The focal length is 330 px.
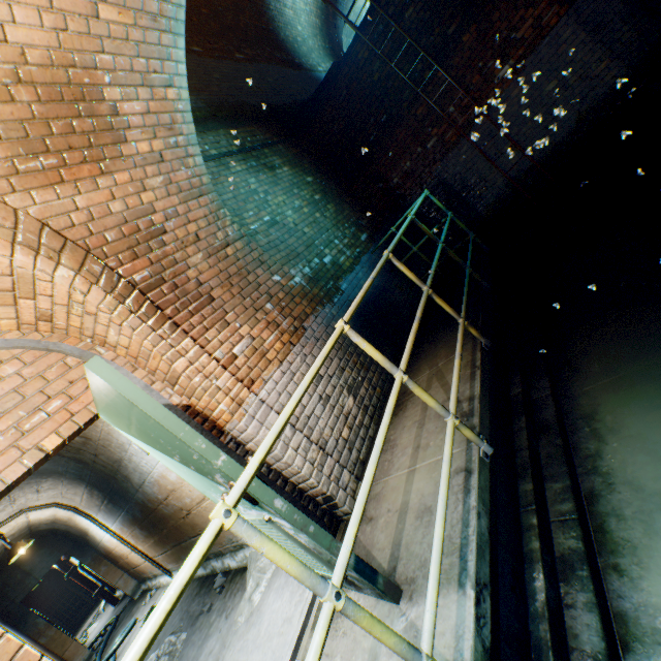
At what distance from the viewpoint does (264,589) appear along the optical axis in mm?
3238

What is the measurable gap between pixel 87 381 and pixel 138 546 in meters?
5.56

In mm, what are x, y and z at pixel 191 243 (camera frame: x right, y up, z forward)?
(-1374, 863, 3270)

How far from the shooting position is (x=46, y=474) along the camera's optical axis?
4.72m

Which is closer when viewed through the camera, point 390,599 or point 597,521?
point 390,599

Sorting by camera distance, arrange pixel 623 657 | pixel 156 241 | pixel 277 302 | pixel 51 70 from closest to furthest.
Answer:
pixel 623 657 → pixel 51 70 → pixel 156 241 → pixel 277 302

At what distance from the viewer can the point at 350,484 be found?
3.01m

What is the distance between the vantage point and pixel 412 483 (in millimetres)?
2502

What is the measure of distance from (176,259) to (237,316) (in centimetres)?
77

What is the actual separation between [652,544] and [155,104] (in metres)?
4.76

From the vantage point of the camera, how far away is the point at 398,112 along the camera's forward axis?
6.45m

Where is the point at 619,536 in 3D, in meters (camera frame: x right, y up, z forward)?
(1.84, -1.32, 2.11)

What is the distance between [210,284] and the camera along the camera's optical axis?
3.33m

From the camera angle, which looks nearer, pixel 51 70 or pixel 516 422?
pixel 51 70

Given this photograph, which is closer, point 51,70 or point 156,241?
point 51,70

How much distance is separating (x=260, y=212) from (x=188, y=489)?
369 centimetres

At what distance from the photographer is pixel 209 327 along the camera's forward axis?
3.12m

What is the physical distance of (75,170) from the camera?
2365mm

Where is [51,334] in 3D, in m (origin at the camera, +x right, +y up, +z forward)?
(-2.13, -0.03, 2.52)

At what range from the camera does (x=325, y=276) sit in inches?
190

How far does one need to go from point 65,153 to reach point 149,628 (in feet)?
9.22

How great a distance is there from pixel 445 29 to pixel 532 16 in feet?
4.23

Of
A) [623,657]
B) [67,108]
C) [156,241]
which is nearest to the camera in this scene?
[623,657]
